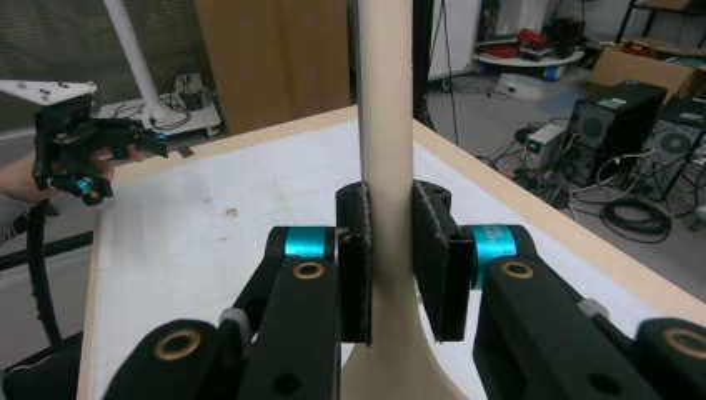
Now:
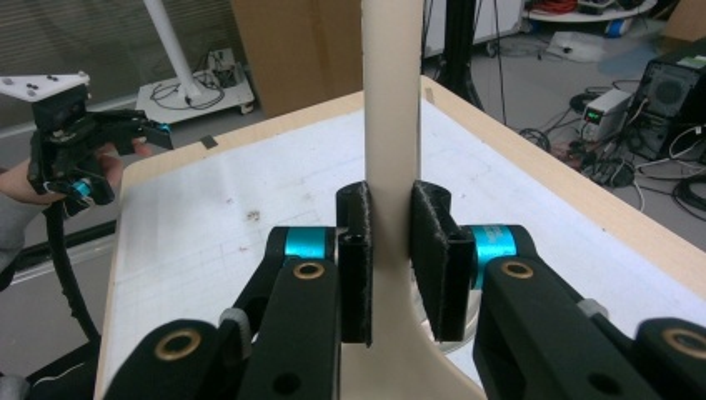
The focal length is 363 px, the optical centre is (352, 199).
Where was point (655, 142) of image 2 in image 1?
[585, 170]
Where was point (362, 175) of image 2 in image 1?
[330, 180]
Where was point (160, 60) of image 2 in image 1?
[124, 81]
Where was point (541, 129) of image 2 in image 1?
[491, 157]
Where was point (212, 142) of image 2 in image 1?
[188, 152]
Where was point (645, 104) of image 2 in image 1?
[575, 137]
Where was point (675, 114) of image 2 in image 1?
[599, 146]
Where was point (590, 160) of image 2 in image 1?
[532, 186]
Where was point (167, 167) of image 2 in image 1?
[150, 171]
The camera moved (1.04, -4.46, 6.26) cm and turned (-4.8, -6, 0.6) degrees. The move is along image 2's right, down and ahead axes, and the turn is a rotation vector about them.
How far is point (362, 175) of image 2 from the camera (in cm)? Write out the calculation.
Match in image 1: (330, 180)
Lens distortion: small
Without the rotation = (330, 180) rotated by (4.8, 6, -0.6) degrees = (368, 149)
Parallax in y = 149 - 175 = -26 px
Pixels from centre = 149 - 199 = -50 px
Depth = (focal length · move down - pixels from centre · move ahead) / parallax = (363 · (-4.46) - (-50) · 6.26) / (-26) = (-1618.98 - (-313)) / (-26) = -1305.98 / (-26) = 50.2 cm
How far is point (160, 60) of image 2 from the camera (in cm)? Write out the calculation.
Match in image 1: (124, 81)
Lens distortion: small
Without the rotation = (124, 81) rotated by (4.8, 6, -0.6) degrees = (167, 57)
Parallax in x = 167 - 160 = 7 px, too small to triangulate
Depth ≈ 237.1 cm
